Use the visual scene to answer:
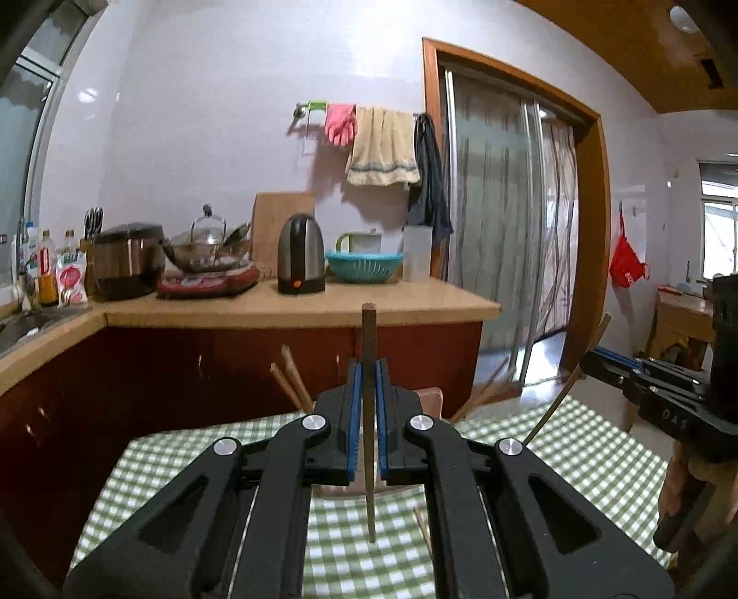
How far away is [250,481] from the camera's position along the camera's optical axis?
62 millimetres

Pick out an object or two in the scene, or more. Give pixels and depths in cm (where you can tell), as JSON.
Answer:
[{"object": "kitchen counter", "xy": [295, 304], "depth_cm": 70.1}, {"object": "brown chopstick", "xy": [368, 341]}, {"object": "kettle", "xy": [301, 254], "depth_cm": 77.7}, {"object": "green checked table", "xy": [181, 461]}]

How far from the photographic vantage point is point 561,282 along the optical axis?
1.835 meters

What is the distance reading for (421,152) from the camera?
109.5 centimetres

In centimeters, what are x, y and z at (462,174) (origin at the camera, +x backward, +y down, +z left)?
(-151.6, -72.8, -55.8)

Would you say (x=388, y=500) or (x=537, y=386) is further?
(x=537, y=386)

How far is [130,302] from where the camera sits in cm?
64.1

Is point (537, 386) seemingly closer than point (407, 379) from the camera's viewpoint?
No

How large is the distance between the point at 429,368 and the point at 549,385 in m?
1.610

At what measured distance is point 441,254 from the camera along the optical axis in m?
1.284

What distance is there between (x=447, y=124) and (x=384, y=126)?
0.464 m

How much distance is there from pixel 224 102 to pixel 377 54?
2.551 feet

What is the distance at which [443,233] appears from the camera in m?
1.187

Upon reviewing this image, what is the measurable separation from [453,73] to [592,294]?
5.898 feet

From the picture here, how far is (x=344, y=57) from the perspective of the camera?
1.008m

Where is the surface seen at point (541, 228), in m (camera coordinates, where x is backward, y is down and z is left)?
(-1.493, -0.426, -1.074)

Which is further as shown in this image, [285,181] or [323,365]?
[285,181]

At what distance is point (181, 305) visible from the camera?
25.72 inches
